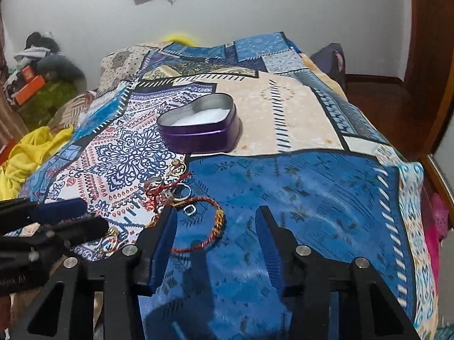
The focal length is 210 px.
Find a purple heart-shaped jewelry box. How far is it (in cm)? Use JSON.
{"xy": [217, 136], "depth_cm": 20.7}
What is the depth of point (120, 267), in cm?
6.4
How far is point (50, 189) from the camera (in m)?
0.19
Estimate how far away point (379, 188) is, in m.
0.12
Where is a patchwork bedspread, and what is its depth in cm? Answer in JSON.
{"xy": [307, 156], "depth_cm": 17.6}
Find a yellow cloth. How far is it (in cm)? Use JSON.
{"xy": [38, 145], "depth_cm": 52.2}
